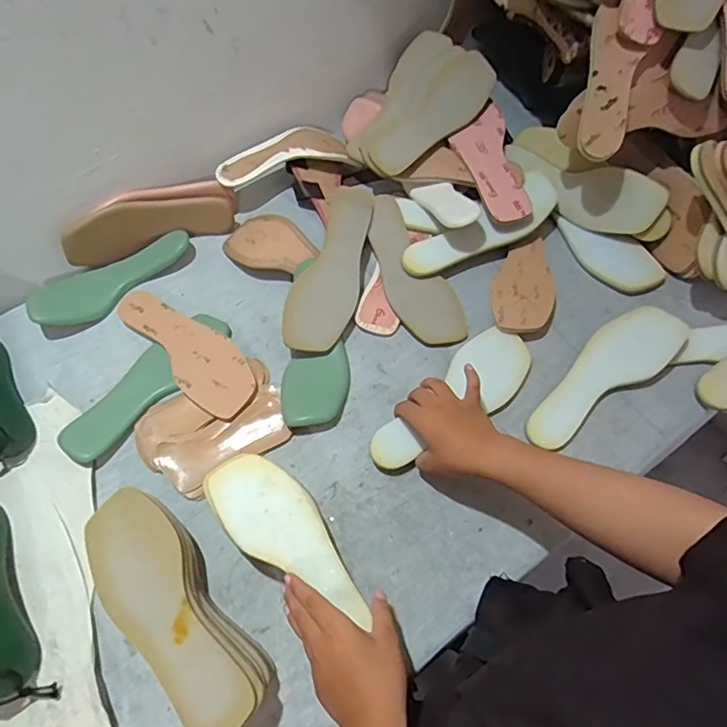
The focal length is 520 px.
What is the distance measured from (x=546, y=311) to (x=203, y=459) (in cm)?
46.6

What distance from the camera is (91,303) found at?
0.709 metres

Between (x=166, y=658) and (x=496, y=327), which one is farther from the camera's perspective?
(x=496, y=327)

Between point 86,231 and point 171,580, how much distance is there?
48.4 cm

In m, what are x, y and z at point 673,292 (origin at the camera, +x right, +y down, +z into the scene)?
(0.415, -0.095, 0.692)

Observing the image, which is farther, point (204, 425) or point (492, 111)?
point (492, 111)

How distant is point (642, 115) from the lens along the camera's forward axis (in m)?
0.641

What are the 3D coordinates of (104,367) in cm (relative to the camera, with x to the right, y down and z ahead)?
(-34.1, 0.5, 68.2)

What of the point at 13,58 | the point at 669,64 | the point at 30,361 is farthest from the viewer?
the point at 30,361

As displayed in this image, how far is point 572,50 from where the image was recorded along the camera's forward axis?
672 millimetres

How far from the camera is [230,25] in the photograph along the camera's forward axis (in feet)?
2.073

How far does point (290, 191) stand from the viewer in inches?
31.22

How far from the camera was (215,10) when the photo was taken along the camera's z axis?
0.611m

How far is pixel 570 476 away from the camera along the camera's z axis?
450 millimetres

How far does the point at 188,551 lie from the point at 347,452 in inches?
7.98

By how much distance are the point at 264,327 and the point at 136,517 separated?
0.291 meters

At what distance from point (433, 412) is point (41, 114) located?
0.552 m

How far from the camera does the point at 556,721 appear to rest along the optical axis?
24.2cm

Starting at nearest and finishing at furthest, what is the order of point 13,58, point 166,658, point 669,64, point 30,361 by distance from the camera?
point 166,658
point 13,58
point 669,64
point 30,361

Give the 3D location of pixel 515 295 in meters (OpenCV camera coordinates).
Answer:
(0.197, -0.088, 0.670)

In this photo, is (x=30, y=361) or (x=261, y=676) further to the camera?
(x=30, y=361)

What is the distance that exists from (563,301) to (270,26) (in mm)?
524

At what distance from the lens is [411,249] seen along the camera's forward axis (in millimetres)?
712
